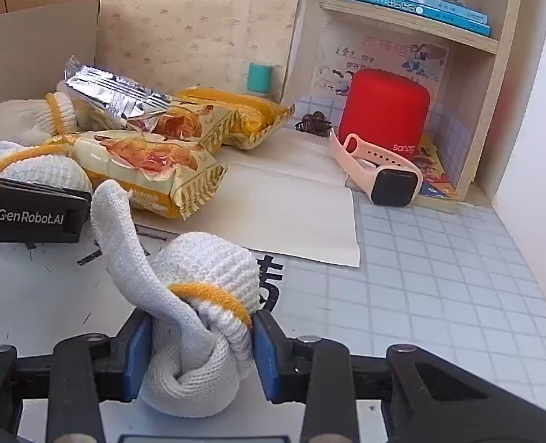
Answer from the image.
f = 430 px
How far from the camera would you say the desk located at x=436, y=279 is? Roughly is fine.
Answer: 28 centimetres
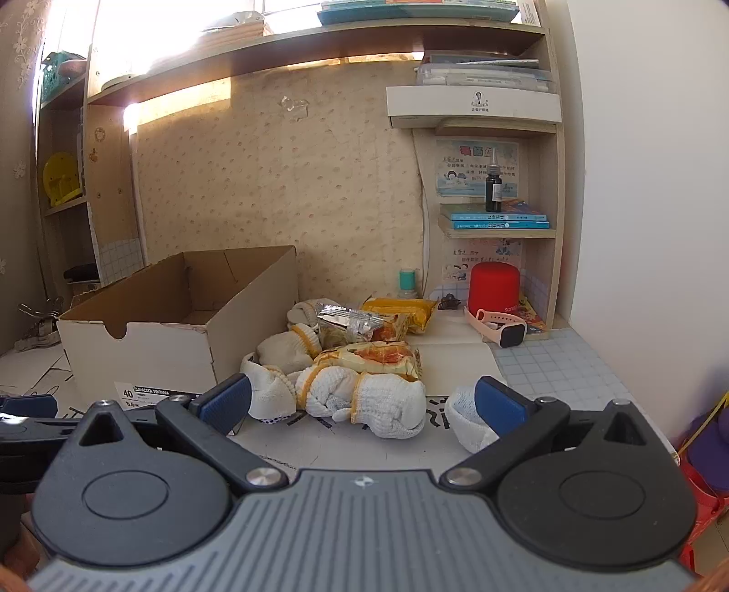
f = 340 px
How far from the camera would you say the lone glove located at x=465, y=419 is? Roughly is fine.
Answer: 26 centimetres
